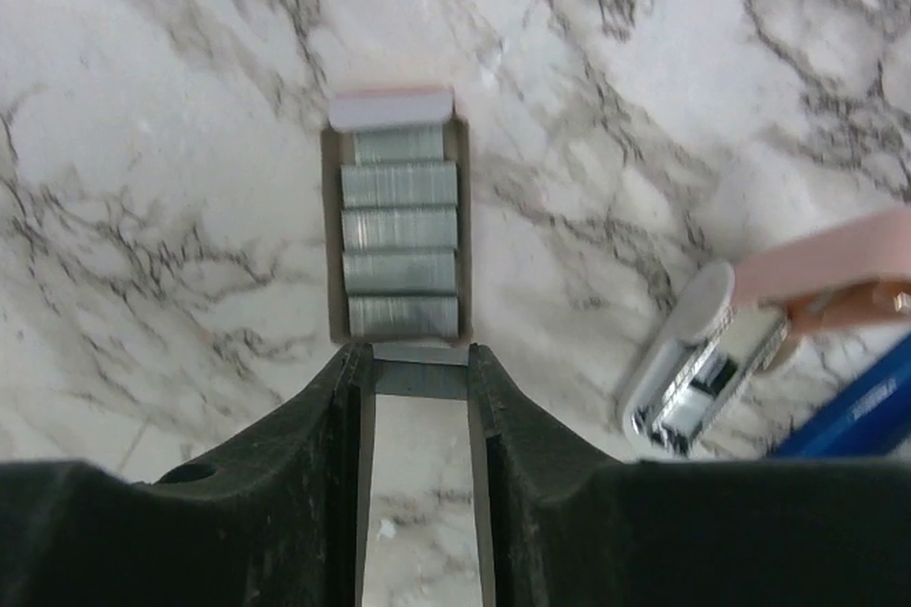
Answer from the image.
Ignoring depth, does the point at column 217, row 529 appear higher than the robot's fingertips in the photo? No.
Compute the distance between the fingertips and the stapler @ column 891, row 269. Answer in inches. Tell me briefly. 4.0 inches from the fingertips.
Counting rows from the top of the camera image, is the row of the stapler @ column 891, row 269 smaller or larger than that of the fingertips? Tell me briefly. The row number is smaller for the stapler @ column 891, row 269.
